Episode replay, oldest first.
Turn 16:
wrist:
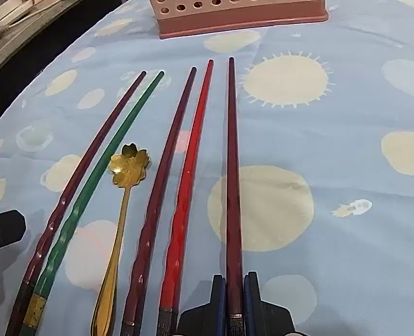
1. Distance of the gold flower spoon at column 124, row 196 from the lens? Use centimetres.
17.4cm
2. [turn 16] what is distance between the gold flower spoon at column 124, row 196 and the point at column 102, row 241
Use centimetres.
3.1cm
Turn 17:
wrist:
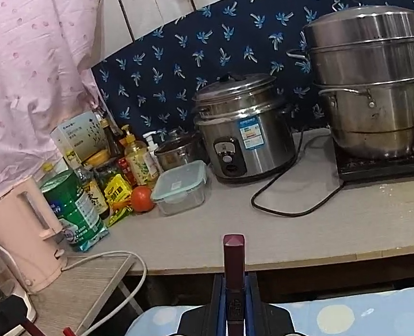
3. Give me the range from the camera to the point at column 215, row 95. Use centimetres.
73.3cm
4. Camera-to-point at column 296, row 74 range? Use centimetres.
90.1cm
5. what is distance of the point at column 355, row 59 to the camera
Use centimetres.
49.4cm
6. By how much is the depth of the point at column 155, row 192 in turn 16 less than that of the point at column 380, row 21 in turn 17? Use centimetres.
27.2cm
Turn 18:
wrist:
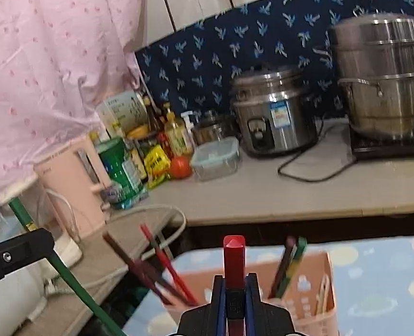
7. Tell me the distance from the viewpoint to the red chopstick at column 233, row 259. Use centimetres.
9.9cm
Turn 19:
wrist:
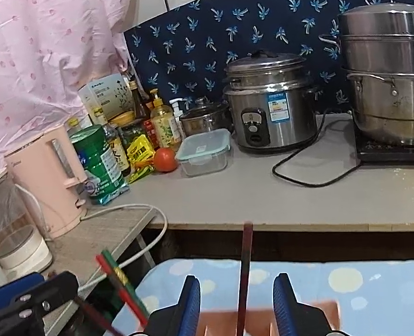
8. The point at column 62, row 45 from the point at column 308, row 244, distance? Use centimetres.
99.4cm
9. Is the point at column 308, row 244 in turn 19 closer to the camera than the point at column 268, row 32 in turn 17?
yes
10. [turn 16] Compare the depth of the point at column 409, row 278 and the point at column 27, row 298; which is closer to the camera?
the point at column 409, row 278
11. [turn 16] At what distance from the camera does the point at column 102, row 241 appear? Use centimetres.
15.8cm
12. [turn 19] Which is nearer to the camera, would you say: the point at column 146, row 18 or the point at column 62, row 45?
the point at column 62, row 45
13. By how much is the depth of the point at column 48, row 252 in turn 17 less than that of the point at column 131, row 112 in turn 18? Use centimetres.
61.3cm
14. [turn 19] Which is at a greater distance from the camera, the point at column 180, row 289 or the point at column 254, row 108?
the point at column 254, row 108
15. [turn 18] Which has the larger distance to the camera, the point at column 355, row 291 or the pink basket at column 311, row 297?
the point at column 355, row 291
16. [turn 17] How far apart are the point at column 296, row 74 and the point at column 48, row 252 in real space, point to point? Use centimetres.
88.4cm
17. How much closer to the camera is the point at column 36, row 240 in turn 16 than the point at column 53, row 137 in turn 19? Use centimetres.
45.6cm
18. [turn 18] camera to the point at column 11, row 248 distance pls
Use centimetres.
13.8cm
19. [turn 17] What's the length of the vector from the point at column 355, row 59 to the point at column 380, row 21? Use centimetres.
9.3cm
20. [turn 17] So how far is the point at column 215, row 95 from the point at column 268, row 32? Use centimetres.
32.6cm
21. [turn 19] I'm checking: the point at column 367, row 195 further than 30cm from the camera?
yes
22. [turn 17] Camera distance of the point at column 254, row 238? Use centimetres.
55.1cm
